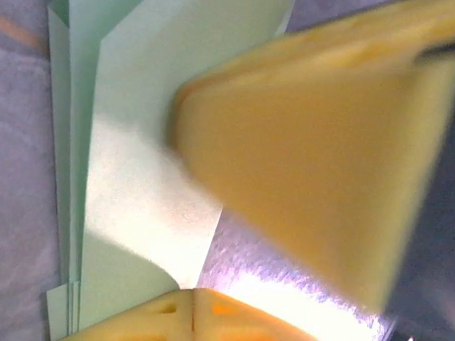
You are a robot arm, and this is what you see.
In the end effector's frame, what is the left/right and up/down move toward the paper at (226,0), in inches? right: 0.3, up: 2.7
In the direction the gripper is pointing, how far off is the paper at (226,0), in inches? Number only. 0.8
